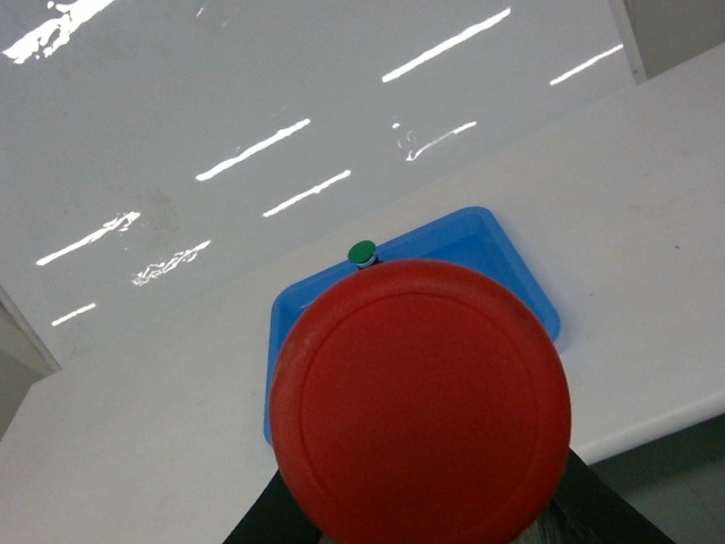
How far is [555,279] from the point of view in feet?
1.63

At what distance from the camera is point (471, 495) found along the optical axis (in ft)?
0.20

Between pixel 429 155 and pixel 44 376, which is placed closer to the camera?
pixel 429 155

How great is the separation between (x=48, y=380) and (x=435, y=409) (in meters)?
0.99

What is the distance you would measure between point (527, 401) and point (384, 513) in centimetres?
2.5

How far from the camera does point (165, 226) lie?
30.71 inches

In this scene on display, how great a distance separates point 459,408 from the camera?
63 mm

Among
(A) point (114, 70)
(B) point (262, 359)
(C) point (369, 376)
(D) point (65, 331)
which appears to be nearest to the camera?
(C) point (369, 376)

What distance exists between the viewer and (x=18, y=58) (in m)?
0.71

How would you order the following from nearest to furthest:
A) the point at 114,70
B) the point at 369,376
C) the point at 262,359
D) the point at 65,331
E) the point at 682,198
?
the point at 369,376
the point at 682,198
the point at 262,359
the point at 114,70
the point at 65,331

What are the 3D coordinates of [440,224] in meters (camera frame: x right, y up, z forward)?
(0.088, 0.071, 0.603)

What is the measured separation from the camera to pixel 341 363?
64mm

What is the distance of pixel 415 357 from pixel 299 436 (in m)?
0.02

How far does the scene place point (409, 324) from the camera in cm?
6.4

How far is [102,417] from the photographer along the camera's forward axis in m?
0.68

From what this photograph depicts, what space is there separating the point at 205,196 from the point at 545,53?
588 millimetres

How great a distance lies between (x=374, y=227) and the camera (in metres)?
0.73

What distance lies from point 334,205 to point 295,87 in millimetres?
193

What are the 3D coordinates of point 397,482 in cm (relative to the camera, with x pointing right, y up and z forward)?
(0.3, -2.8, 6.3)

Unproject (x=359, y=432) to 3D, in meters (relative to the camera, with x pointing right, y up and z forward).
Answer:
(-0.002, -0.021, 0.063)

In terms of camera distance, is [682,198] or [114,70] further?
[114,70]

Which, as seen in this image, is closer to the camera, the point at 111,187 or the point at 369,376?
the point at 369,376

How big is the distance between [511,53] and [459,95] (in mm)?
99
